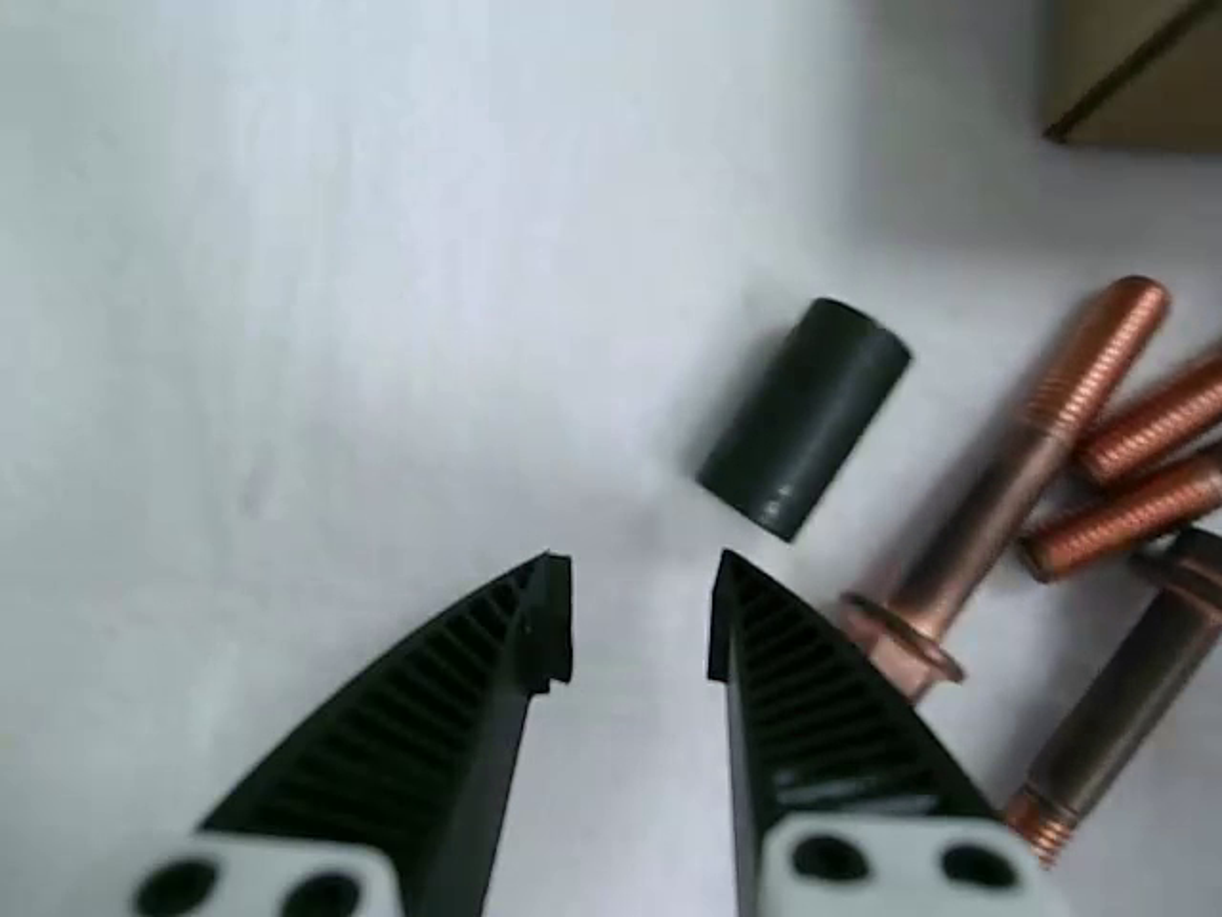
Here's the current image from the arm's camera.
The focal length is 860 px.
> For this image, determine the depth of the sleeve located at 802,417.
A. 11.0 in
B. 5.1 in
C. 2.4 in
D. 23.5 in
B
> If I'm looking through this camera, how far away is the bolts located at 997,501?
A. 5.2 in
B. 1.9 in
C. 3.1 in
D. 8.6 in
A
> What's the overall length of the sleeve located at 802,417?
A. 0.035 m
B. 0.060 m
A
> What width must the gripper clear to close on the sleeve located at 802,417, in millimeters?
17 mm.
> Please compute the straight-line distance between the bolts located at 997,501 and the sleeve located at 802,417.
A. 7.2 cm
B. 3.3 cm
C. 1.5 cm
B
